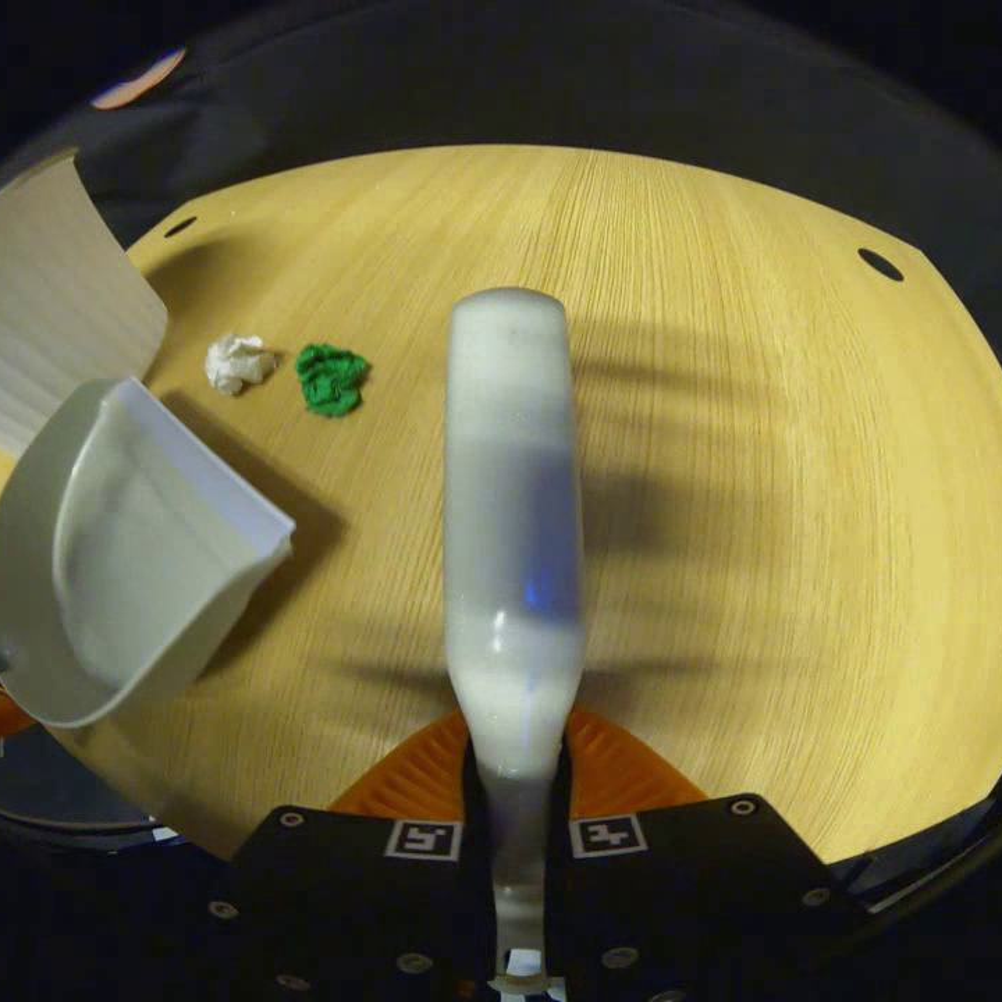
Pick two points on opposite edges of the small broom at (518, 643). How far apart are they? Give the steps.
Actual size ≈ 3.1 cm
Endpoints: (445, 646), (583, 642)
Apparent size = √((583 - 445)² + (646 - 642)²) = 138 px
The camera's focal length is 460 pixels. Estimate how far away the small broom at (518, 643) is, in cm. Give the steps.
Depth = focal length × actual size / apparent size = 460 × 3.1 / 138 = 10.3 cm
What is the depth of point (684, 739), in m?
0.146
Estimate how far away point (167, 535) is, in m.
0.197
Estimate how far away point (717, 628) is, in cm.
15.7
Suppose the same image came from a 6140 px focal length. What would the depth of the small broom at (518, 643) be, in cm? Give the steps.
Depth = focal length × actual size / apparent size = 6140 × 3.1 / 138 = 137.9 cm
